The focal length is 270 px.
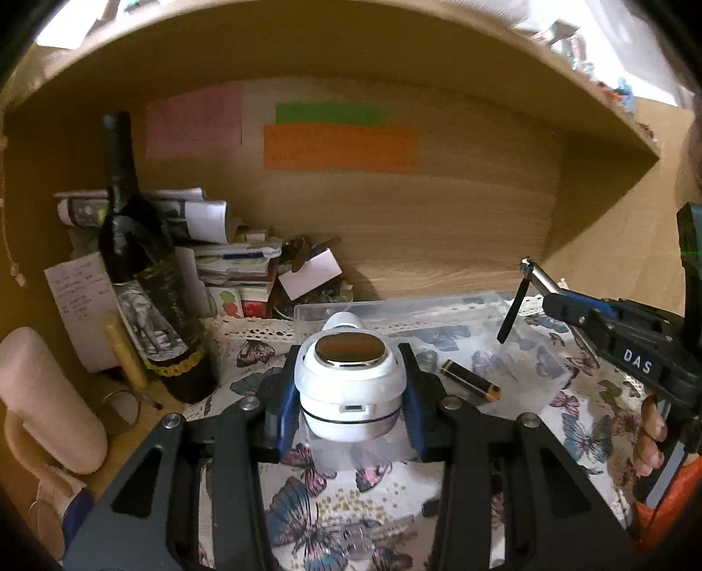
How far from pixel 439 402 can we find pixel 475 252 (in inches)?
16.53

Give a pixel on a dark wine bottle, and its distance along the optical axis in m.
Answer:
[145,281], 0.170 m

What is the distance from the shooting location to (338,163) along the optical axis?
13.17 inches

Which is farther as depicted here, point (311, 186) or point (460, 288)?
point (460, 288)

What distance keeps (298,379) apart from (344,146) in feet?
1.038

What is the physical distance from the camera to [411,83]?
0.929 ft

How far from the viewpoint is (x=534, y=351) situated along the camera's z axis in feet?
1.081

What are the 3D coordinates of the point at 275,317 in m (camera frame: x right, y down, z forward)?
(-0.094, 0.042, 0.324)

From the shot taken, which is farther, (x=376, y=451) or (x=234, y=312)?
(x=234, y=312)

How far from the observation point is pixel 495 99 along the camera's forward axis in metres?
0.280

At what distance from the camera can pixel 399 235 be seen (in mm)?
402

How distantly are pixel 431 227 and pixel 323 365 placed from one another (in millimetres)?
360

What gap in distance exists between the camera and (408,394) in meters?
0.088

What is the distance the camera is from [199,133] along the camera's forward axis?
0.274 m

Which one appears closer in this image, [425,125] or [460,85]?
[460,85]

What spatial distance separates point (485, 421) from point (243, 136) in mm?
371

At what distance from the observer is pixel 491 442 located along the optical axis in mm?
61

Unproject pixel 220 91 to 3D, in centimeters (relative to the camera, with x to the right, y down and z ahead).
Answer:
(-16.9, -24.8, 25.2)
